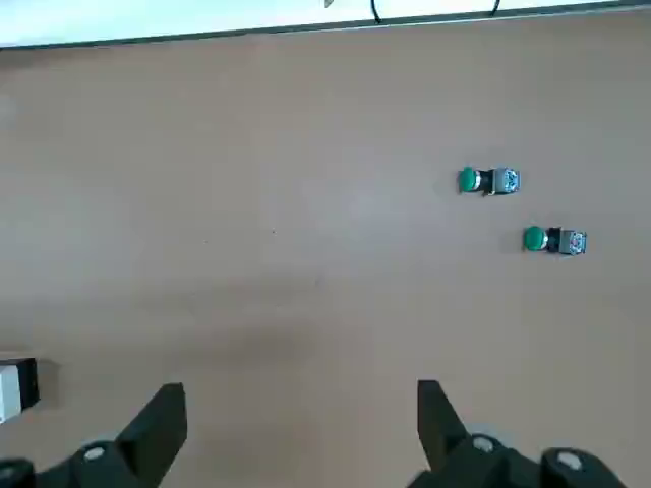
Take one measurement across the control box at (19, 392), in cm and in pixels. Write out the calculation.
Physical size ≈ 7.7 cm
Endpoints: (19, 359), (19, 414)
Apparent size = 414 - 359 = 55 px
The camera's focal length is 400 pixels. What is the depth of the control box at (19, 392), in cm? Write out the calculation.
Depth = focal length * physical size / apparent size = 400 * 7.7 / 55 = 56.0 cm
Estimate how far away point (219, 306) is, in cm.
59.9
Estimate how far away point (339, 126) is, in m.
0.596
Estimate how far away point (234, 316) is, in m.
0.600
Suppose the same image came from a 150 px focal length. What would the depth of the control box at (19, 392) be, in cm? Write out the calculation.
Depth = focal length * physical size / apparent size = 150 * 7.7 / 55 = 21.0 cm
